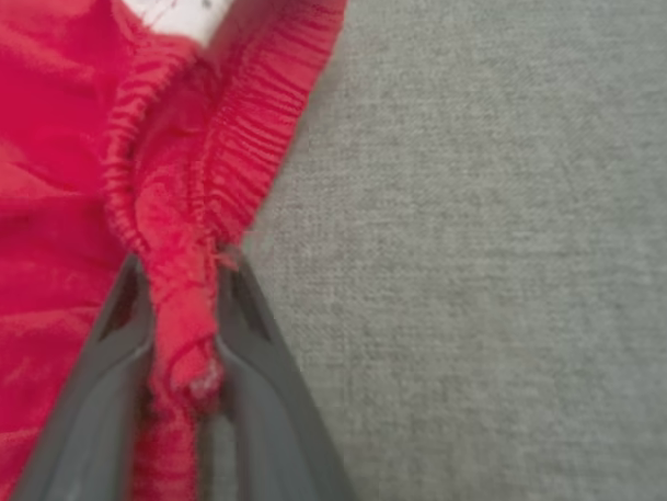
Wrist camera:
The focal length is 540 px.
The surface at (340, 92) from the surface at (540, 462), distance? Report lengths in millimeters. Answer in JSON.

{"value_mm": 74}

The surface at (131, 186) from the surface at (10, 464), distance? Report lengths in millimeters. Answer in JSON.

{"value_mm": 46}

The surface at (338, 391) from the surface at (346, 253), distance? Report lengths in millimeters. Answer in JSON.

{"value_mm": 23}

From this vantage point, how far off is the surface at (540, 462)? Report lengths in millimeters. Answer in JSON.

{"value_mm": 82}

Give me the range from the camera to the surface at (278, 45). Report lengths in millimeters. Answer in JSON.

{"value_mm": 105}

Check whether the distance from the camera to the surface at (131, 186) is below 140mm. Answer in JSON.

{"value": true}

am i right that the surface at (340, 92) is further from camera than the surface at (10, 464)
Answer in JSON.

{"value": true}

